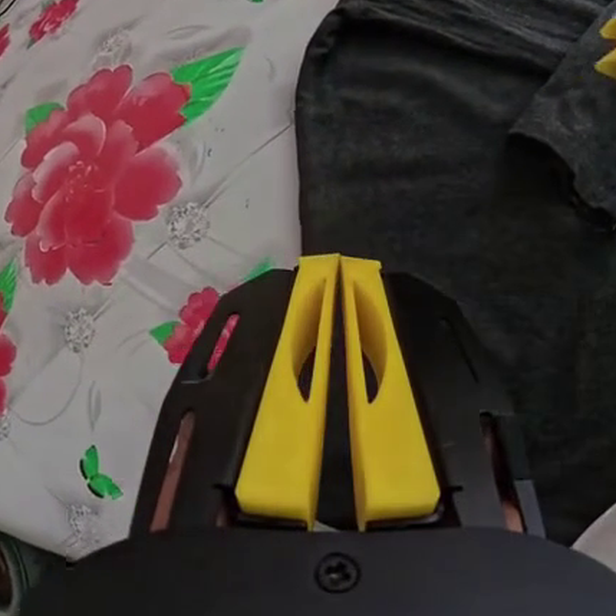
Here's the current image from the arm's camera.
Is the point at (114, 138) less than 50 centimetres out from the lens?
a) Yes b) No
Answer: a)
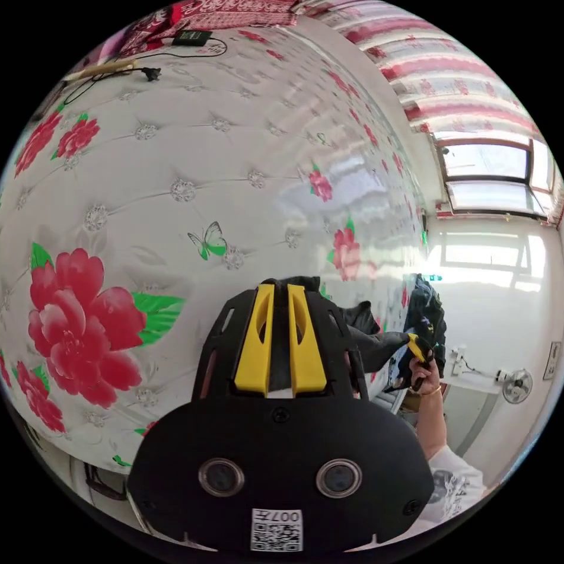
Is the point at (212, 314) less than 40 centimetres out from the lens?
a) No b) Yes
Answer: b)
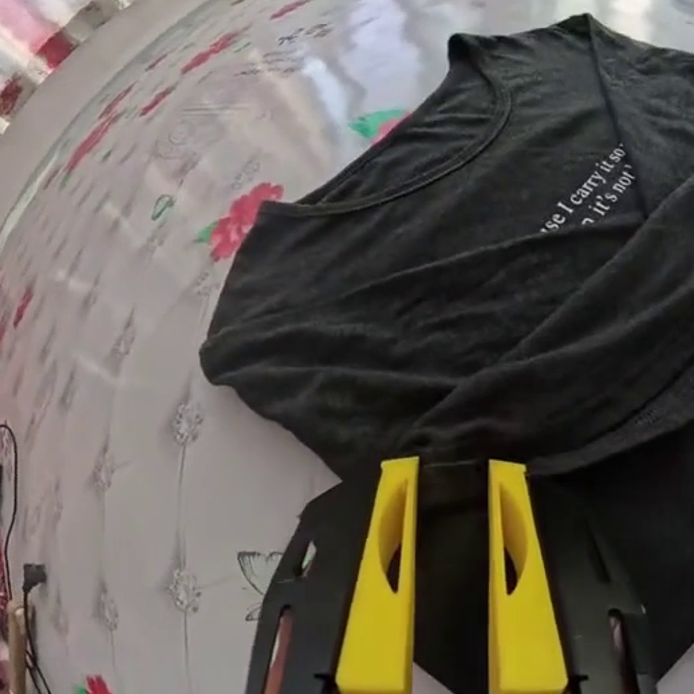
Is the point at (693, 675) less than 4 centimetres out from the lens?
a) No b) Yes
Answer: a)
